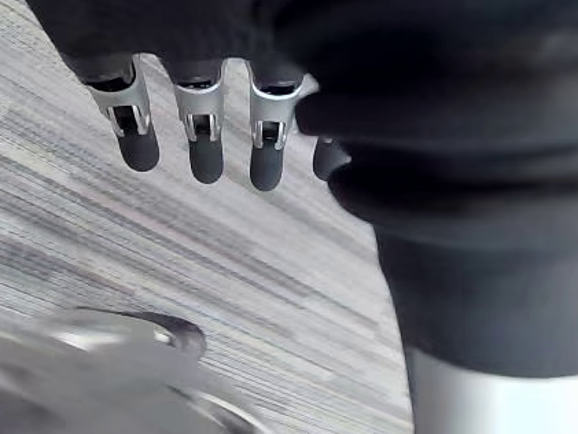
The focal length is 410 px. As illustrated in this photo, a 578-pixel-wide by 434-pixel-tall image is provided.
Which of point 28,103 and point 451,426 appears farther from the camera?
point 28,103

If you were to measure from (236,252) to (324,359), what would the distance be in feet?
0.824

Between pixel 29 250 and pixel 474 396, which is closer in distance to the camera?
pixel 474 396

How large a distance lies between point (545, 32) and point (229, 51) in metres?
0.052

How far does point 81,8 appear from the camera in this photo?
2.91 inches

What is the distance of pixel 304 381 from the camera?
67.6 centimetres

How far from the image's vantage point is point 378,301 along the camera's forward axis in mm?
778

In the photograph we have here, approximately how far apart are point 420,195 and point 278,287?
601 mm

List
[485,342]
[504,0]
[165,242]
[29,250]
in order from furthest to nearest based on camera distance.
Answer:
[165,242], [29,250], [485,342], [504,0]

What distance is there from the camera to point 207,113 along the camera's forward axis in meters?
0.157

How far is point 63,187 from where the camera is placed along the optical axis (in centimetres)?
48.1

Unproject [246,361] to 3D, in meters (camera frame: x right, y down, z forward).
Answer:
(-0.065, 0.221, 0.615)

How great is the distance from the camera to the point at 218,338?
0.591m

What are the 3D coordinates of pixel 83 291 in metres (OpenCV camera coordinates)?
(-0.256, 0.094, 0.489)

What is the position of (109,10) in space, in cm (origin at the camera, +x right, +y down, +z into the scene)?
(-3.3, -3.8, 7.4)

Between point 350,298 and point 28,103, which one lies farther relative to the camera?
point 350,298

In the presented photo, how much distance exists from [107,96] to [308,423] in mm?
678

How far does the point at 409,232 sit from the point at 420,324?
0.020m

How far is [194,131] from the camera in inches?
6.67

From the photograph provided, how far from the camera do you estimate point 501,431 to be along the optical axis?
0.075 metres

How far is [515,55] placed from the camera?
0.172 ft

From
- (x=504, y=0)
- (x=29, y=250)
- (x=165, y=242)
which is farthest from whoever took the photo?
(x=165, y=242)

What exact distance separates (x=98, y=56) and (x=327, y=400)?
0.714 metres
